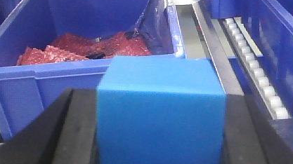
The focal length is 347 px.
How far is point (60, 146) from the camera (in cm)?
8.8
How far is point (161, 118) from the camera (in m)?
0.090
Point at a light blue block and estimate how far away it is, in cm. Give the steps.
Location: (160, 141)
Endpoints: (98, 130), (223, 130)
Span in pixels = 223 − 98 = 125 px
Real span ≈ 3.3 cm
Depth = focal length × real span ÷ span in pixels = 347 × 3.3 ÷ 125 = 9.2 cm
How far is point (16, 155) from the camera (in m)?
0.079
